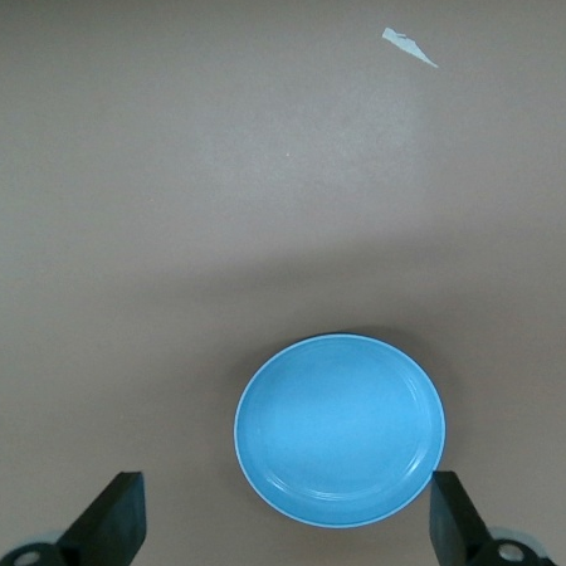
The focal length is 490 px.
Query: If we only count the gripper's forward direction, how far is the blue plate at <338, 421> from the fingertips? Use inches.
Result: 12.1 in.
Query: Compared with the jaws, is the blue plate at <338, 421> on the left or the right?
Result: Right.
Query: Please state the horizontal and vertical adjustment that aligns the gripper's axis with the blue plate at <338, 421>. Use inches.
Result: Right by 1.1 in and down by 3.4 in.
